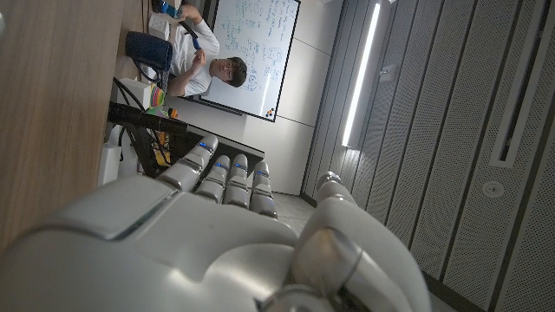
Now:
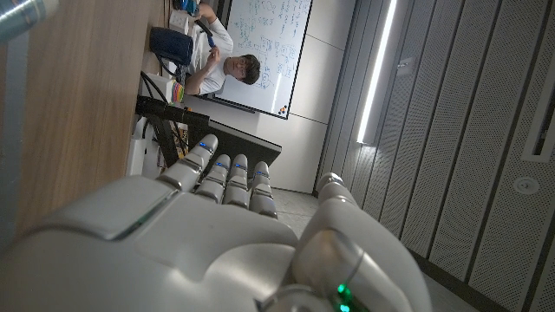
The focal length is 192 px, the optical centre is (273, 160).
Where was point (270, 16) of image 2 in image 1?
[258, 18]
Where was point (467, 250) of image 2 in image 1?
[442, 250]
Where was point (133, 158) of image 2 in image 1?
[107, 166]
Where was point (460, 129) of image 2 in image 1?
[437, 135]
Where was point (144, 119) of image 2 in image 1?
[119, 126]
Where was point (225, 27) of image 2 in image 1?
[212, 28]
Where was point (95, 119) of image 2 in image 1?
[58, 132]
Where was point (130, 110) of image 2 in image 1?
[101, 118]
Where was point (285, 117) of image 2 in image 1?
[273, 120]
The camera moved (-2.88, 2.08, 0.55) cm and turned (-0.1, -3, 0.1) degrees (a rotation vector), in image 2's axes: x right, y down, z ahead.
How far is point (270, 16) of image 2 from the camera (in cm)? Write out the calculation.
In image 1: (258, 18)
Lens distortion: small, but non-square pixels can throw off triangulation
Depth by eye ≈ 189.8 cm
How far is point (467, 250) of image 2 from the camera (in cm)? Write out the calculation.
In image 1: (442, 250)
Lens distortion: small, but non-square pixels can throw off triangulation
Depth by eye ≈ 106.2 cm
